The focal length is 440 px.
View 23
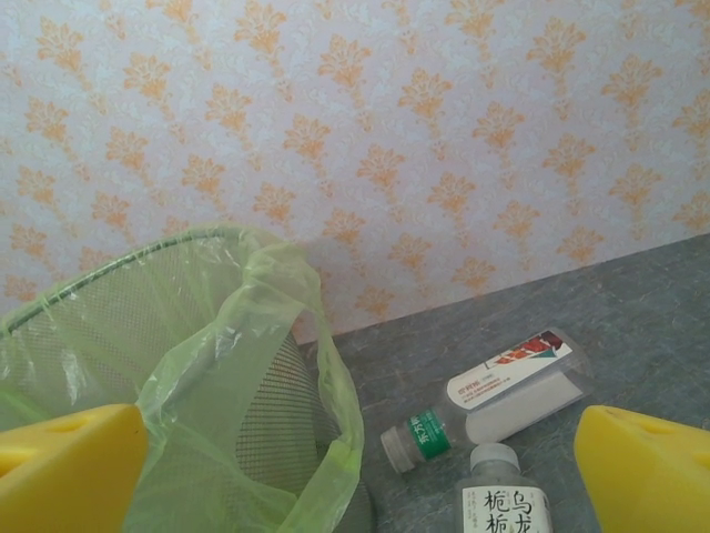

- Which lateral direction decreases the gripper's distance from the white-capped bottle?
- right
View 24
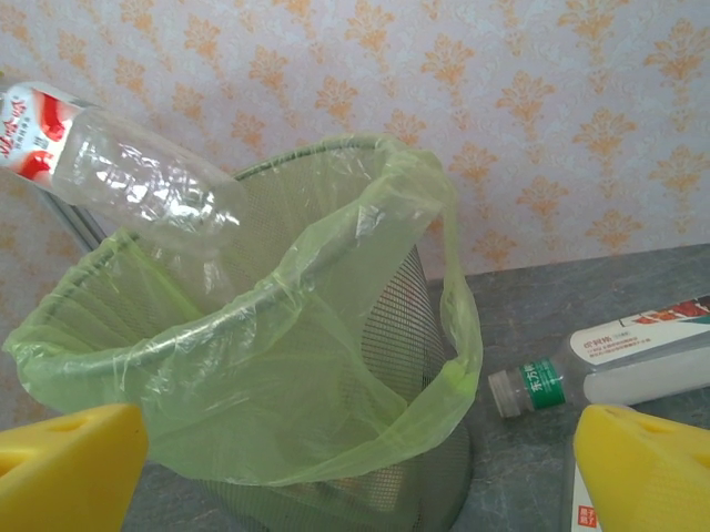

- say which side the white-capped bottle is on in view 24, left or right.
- left
